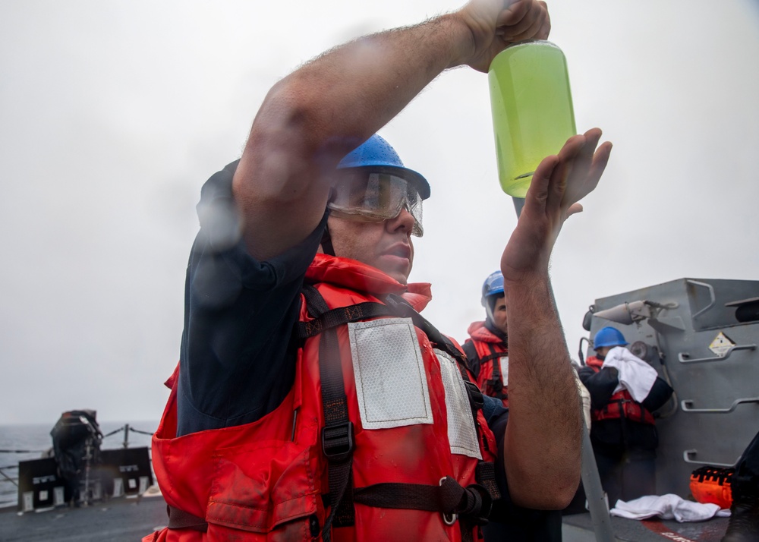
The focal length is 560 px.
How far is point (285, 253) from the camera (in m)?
0.477
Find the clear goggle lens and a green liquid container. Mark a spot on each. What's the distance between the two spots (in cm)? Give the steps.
Clear goggle lens: at (376, 199), depth ≈ 80.7 cm
Green liquid container: at (529, 110), depth ≈ 55.4 cm
Gap in the image plane ≈ 16.4 cm
Depth gap = 80.7 - 55.4 = 25.3 cm
Straight-line distance = √(gap in the image plane² + depth gap²) = √(16.4² + 25.3²) = 30.2 cm
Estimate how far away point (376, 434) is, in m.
0.563
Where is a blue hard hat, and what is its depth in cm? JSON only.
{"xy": [383, 162], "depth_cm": 82.7}
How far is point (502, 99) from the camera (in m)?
0.578
